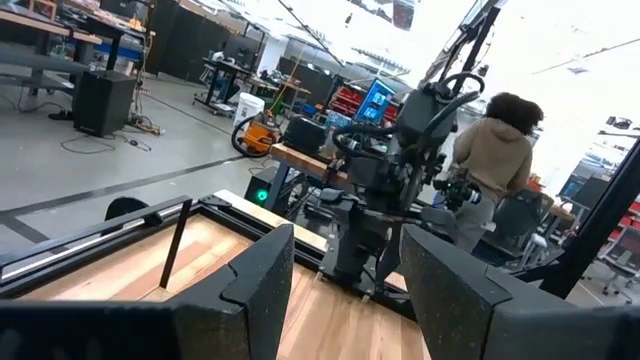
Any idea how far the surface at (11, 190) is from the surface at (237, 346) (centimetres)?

258.2 cm

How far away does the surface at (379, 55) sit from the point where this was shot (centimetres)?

471.6 cm

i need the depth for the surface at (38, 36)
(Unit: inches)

113.7 in

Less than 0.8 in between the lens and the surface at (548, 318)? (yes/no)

no

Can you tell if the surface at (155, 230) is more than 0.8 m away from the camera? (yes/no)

no

